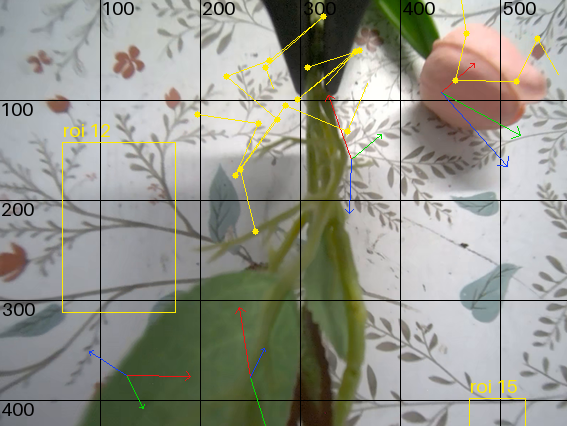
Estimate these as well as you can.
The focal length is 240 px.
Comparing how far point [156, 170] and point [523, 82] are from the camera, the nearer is point [523, 82].
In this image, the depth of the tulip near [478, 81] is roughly 9 cm.
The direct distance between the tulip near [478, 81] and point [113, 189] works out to 17 cm.
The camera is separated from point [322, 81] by 8 cm.
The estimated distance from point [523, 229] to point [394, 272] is 7 cm.
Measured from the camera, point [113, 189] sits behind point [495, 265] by 3 cm.
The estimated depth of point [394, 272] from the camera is 11 cm.
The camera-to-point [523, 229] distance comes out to 10 cm.
